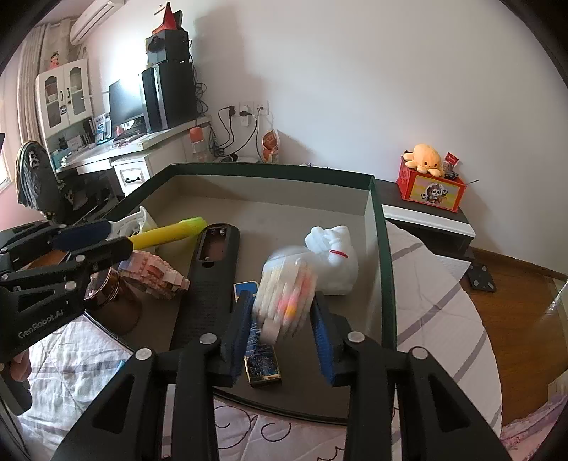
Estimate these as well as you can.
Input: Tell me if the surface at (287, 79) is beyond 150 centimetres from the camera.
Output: no
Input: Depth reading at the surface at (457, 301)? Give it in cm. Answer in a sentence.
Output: The surface at (457, 301) sits about 14.9 centimetres away.
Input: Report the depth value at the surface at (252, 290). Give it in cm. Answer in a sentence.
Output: It's roughly 15.7 centimetres from the lens.
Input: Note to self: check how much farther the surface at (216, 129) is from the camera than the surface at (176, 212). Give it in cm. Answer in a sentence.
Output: The surface at (216, 129) is farther by 86.5 centimetres.
